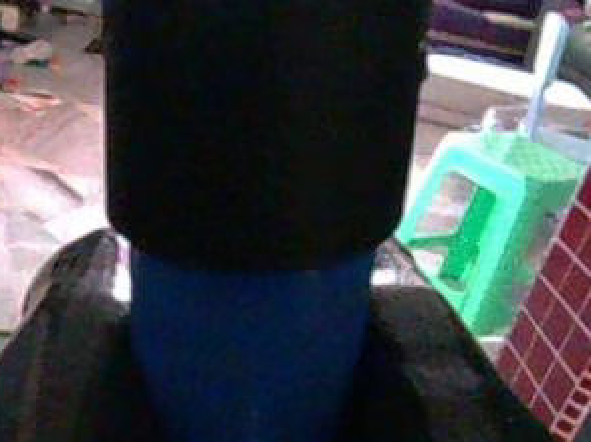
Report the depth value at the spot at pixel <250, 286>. 61 mm
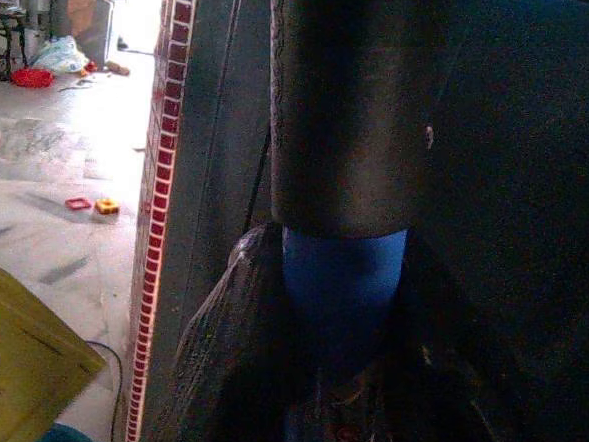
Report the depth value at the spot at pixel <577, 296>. 350 mm
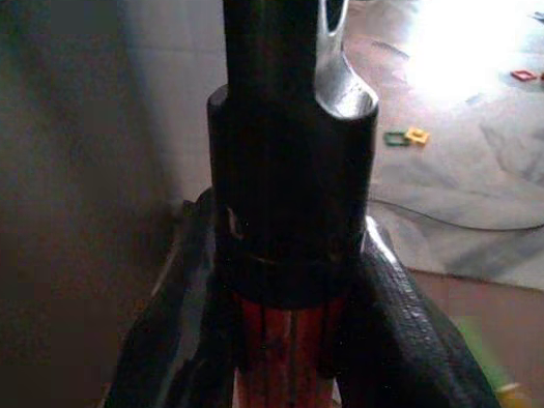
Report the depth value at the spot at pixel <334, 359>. 79 mm
